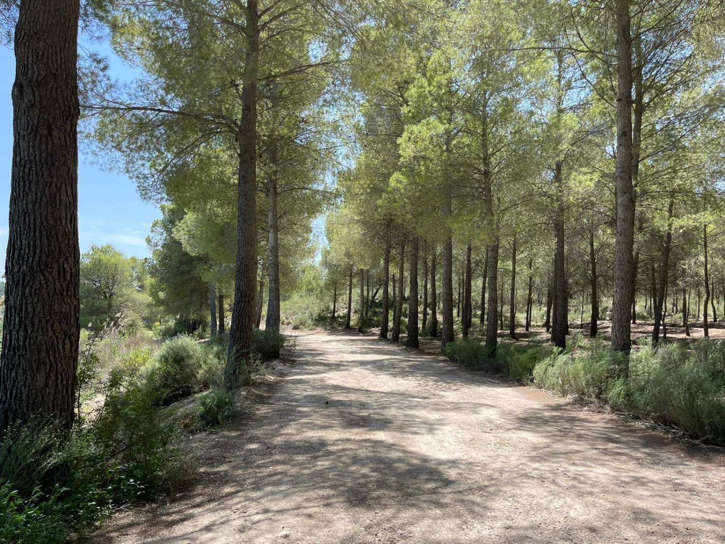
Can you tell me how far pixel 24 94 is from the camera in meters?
3.96

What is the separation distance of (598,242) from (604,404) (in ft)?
64.1

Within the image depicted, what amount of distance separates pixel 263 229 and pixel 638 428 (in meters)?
15.0

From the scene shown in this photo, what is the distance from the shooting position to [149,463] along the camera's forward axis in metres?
4.04

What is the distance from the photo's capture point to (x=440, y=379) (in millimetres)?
10328

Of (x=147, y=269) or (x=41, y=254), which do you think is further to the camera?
(x=147, y=269)

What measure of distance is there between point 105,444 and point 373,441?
2.68m

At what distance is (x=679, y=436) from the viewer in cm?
526

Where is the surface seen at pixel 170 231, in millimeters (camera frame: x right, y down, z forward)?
(-12543, -2626, 29625)

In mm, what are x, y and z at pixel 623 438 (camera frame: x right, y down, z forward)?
(3120, 1986, 5406)

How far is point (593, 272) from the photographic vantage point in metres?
21.8

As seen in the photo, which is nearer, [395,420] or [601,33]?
[395,420]

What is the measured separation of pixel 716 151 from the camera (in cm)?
1079

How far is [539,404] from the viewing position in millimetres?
7656

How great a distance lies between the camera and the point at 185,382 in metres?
9.46

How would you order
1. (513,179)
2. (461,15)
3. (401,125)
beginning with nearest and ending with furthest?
(461,15), (513,179), (401,125)

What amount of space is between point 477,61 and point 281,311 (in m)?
48.6

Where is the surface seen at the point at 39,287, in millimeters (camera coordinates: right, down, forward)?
(-2738, 131, 3842)

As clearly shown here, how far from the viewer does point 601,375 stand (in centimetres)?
736

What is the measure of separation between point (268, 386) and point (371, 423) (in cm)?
353

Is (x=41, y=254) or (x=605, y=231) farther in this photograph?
(x=605, y=231)

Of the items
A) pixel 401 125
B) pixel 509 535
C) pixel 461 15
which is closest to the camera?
pixel 509 535

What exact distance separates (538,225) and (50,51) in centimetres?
1451
